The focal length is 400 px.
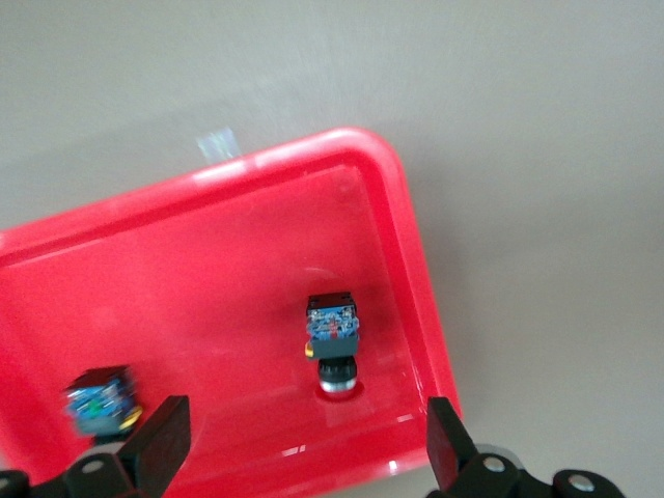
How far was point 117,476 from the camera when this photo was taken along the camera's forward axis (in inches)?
3.90

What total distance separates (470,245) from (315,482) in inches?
8.67

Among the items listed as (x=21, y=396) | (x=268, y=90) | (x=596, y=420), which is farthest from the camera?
(x=596, y=420)

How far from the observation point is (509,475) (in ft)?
0.327

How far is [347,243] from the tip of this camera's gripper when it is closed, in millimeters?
149

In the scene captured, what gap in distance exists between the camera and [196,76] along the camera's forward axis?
0.260 metres

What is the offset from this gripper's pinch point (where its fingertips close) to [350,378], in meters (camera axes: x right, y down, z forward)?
(0.021, 0.027, 0.123)

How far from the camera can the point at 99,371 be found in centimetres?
29.8

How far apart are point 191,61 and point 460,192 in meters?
0.203

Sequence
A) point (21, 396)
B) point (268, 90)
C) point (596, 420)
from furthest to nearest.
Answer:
point (596, 420), point (21, 396), point (268, 90)

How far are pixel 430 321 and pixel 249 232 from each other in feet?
0.471

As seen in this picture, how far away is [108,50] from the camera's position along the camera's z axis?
0.252 metres

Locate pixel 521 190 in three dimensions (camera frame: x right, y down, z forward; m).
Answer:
(0.137, -0.047, 0.295)

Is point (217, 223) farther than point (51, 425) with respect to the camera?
No

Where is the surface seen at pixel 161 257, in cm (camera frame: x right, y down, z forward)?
(-12.5, 0.3, 28.7)

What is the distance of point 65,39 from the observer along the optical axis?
24.9cm

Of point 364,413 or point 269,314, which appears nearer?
point 269,314

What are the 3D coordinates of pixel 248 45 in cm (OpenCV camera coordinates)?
(-5.6, -13.4, 25.8)

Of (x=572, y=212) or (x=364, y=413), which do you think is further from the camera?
(x=364, y=413)

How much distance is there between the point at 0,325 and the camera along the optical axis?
0.952 feet

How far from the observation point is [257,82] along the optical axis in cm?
26.4

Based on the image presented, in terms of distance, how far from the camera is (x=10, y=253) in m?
0.253

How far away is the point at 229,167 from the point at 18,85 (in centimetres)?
14.6

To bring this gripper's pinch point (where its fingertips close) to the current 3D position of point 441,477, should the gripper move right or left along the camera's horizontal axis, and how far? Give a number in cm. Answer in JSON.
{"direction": "right", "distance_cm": 4.5}

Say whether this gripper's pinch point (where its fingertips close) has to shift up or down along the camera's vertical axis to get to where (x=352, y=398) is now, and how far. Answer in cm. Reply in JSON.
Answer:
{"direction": "down", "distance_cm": 4.5}

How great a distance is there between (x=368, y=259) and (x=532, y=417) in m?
0.207

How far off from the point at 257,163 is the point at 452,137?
0.137 metres
